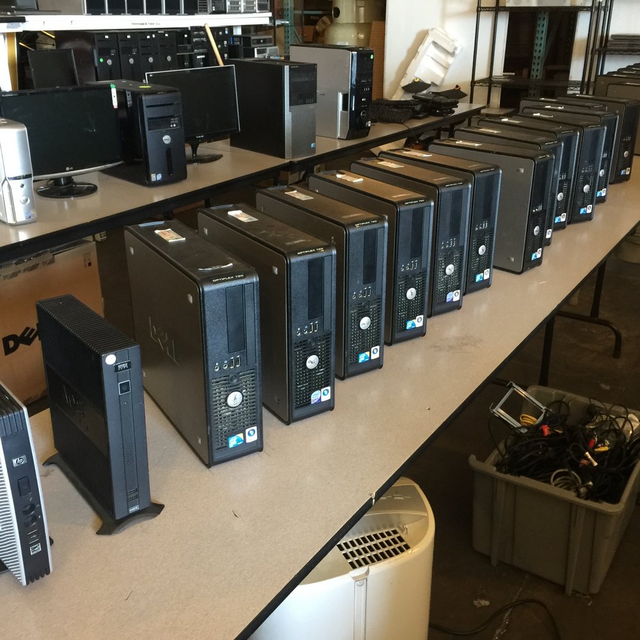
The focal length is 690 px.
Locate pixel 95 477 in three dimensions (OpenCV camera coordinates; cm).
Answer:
(-33, 23, 99)

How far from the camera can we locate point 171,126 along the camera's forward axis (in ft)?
8.59

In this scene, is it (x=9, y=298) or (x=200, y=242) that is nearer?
(x=200, y=242)

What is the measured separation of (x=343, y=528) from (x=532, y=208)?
111 centimetres

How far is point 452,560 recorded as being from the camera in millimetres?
1876

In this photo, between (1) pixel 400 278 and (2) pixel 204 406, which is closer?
(2) pixel 204 406

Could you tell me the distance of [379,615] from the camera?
119 cm

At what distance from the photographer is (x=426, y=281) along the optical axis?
142 cm

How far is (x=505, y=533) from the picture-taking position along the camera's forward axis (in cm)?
182

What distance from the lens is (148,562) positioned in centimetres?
91

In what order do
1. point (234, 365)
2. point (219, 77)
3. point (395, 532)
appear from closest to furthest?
point (234, 365) < point (395, 532) < point (219, 77)

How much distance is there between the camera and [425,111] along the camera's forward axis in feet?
12.7

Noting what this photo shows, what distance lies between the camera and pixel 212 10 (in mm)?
4734

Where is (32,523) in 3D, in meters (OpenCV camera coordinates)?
(-0.35, 0.25, 0.84)

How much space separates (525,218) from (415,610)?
1017 mm

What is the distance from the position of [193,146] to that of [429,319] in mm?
1852

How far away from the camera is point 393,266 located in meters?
1.35

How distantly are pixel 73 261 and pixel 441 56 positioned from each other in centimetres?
407

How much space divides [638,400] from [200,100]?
2.17m

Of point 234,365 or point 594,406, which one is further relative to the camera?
point 594,406

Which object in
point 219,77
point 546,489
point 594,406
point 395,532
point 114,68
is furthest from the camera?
point 114,68

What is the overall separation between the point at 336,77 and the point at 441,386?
2.26 metres

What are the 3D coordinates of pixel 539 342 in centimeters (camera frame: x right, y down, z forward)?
(99, 10, 311)
